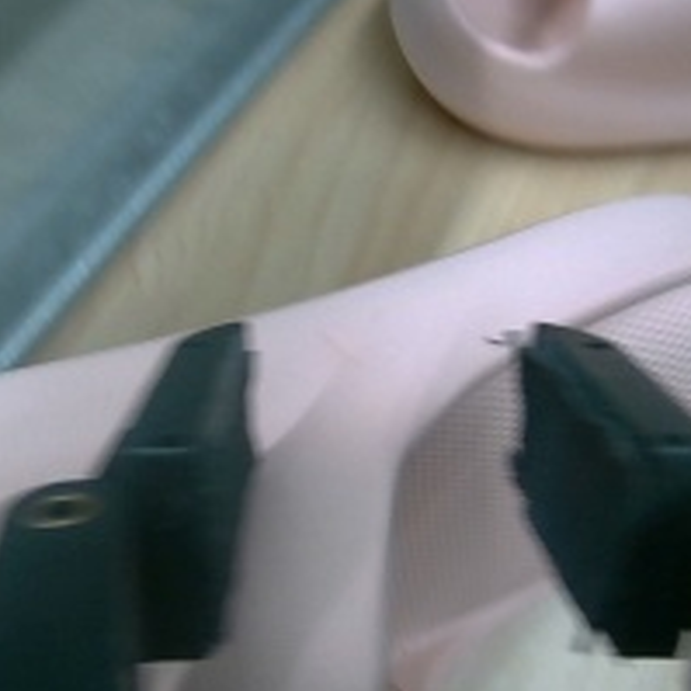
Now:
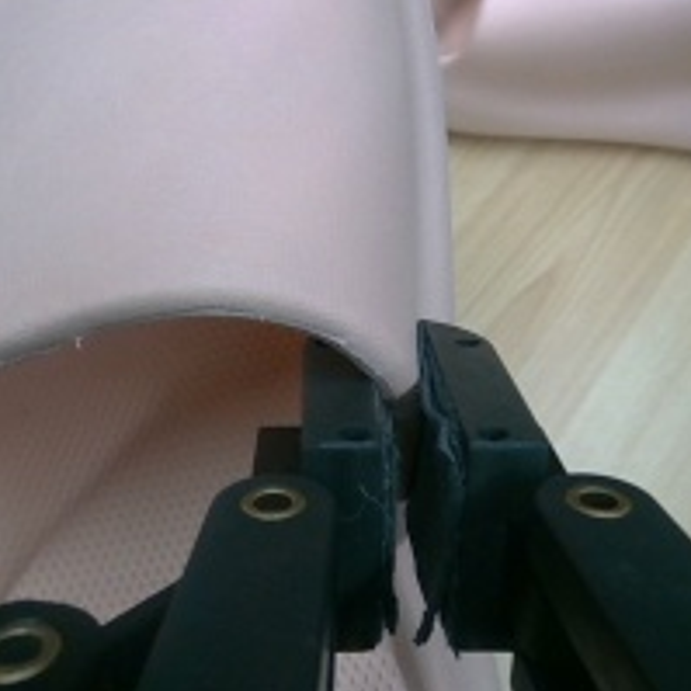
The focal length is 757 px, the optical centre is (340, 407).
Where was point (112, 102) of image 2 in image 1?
out of view
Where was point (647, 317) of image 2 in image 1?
out of view
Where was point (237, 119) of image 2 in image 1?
out of view
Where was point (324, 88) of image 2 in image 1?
out of view
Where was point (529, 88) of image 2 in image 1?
[656, 78]
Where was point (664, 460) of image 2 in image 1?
out of view
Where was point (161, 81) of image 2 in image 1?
out of view
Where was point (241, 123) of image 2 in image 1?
out of view
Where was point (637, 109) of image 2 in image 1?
out of view
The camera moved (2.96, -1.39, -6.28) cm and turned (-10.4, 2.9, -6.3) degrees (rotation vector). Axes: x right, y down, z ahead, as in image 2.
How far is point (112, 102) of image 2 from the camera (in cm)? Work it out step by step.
Same point in image 1: out of view, so can't triangulate
Depth ≈ 11.3 cm
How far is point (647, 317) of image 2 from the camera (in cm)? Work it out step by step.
Same point in image 1: out of view, so can't triangulate
Depth ≈ 30.4 cm
